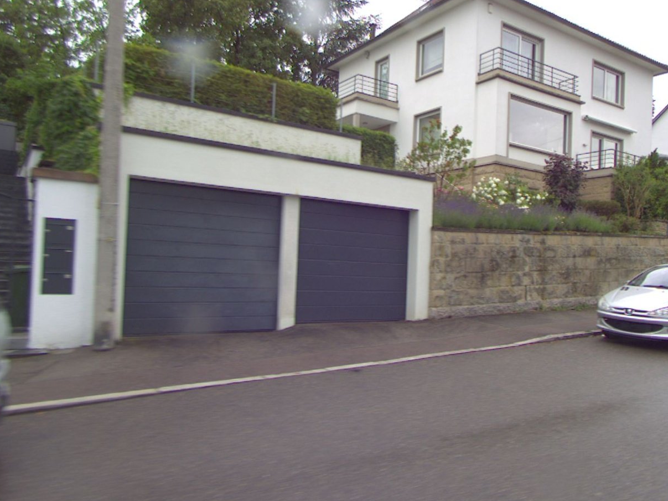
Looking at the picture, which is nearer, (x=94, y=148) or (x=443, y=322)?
(x=94, y=148)

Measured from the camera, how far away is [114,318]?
822 cm

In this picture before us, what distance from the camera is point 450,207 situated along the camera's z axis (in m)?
12.0

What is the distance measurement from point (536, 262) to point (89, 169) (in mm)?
10050

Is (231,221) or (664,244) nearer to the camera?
(231,221)

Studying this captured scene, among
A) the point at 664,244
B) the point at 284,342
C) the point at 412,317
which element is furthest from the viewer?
the point at 664,244

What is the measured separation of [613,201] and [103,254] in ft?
53.1

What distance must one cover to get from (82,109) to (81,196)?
319cm

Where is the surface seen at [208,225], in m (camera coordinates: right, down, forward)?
(-2.11, -0.40, 9.31)

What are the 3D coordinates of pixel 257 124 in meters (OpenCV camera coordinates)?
(-1.73, -2.76, 12.48)

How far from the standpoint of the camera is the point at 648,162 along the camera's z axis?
1962 centimetres

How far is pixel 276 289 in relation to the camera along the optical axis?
388 inches

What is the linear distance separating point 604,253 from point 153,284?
1186 centimetres

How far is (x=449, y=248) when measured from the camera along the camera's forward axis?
11688mm

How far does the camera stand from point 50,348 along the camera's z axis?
25.1ft

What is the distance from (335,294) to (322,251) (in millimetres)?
845

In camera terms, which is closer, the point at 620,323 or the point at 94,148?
the point at 94,148

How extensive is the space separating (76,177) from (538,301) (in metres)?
10.4

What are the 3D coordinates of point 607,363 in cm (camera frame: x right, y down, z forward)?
(373, 148, 730)

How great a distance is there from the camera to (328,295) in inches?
414

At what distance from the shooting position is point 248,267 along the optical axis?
31.8 ft

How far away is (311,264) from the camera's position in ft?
34.1

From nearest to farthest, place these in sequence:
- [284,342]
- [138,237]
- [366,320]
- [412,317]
[138,237], [284,342], [366,320], [412,317]
